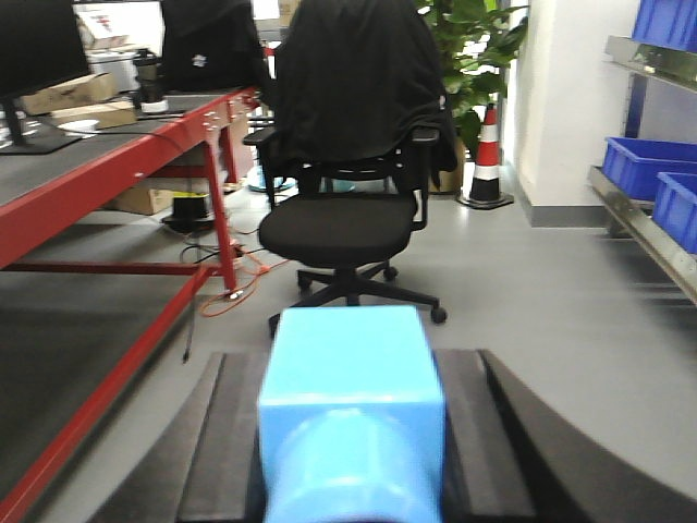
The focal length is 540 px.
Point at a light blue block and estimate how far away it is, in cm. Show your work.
Pixel: (351, 398)
Opposite edges: (258, 414), (445, 414)
Size in pixels = 445 - 258 = 187 px
Physical size ≈ 3.0 cm
Distance from the camera = focal length · physical size / size in pixels = 540 · 3.0 / 187 = 8.7 cm
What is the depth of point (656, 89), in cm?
219.5
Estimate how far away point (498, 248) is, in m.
2.415
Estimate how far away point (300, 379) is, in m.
0.088
